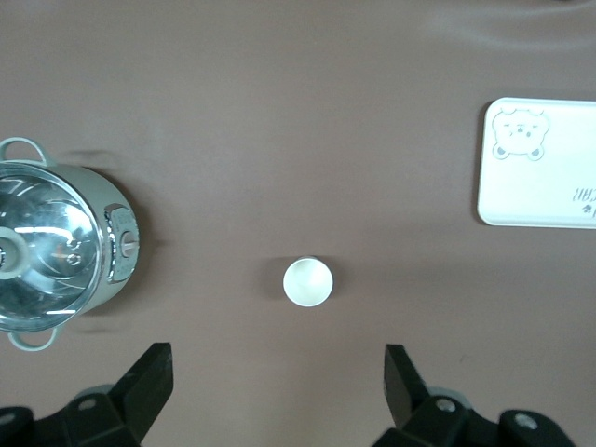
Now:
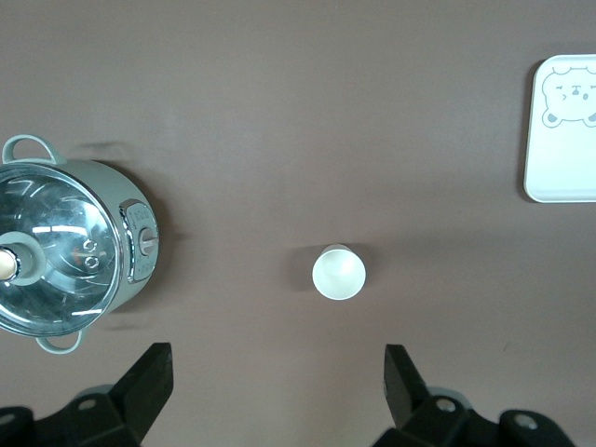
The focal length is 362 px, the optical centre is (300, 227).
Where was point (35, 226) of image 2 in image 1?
[18, 226]
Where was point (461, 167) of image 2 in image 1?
[422, 190]
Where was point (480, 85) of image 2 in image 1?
[439, 118]
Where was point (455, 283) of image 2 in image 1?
[416, 297]
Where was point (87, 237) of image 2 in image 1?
[70, 238]
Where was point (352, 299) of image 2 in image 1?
[320, 306]
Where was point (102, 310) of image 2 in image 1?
[77, 310]
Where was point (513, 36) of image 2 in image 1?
[467, 79]
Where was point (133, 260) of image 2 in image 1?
[113, 262]
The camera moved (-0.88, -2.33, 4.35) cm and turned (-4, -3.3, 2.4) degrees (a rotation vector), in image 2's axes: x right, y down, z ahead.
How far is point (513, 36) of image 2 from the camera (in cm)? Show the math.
Match in image 1: (467, 79)
Lens distortion: small
Corrected for the turn = (467, 79) rotated by (4, 3.3, -2.4) degrees = (492, 36)
Parallax in x = 492 - 513 = -21 px
Pixels from centre = 492 - 300 = 192 px
Depth = (focal length * move right - pixels from centre * move ahead) / parallax = (362 * (-0.88) - 192 * 4.35) / (-21) = (-318.56 - 835.2) / (-21) = -1153.76 / (-21) = 54.9 cm
